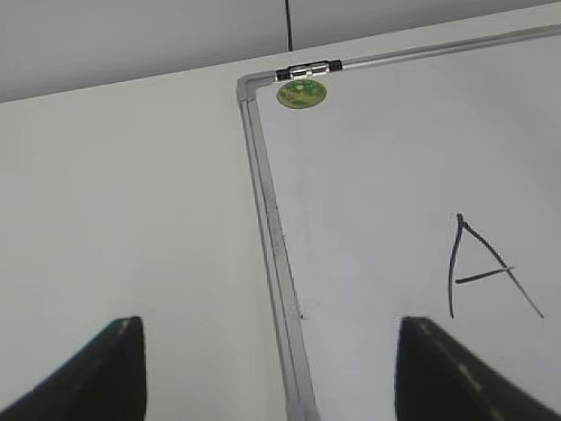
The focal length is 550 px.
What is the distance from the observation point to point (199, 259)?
1.514 feet

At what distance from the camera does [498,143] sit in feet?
1.732

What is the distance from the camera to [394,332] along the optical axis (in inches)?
15.72

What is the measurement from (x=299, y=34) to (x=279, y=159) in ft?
0.753

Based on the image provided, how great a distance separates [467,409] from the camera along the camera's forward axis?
8.5cm

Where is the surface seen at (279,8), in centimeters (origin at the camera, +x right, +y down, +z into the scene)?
(-0.1, -24.0, 66.0)

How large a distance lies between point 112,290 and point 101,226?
76 mm

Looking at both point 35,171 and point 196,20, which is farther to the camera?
point 196,20

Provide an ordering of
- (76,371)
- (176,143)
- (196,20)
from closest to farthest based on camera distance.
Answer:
(76,371) → (176,143) → (196,20)

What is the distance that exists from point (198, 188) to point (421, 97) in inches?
9.94

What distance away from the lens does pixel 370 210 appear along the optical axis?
1.579ft

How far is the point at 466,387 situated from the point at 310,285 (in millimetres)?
345

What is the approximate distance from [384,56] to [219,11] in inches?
7.84

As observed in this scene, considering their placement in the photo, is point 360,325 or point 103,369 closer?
point 103,369

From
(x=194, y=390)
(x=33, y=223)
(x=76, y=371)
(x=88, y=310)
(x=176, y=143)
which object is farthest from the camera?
(x=176, y=143)

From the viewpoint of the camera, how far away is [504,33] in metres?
0.657

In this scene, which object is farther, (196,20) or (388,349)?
(196,20)

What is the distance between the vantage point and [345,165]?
0.523m

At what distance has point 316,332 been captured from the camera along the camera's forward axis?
0.403m

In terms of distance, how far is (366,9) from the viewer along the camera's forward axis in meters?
0.681

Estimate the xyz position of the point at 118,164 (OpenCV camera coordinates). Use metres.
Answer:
(-0.165, -0.047, 0.555)

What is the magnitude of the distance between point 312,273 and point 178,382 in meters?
0.132

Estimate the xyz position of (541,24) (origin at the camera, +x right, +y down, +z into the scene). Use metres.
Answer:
(0.301, -0.216, 0.664)
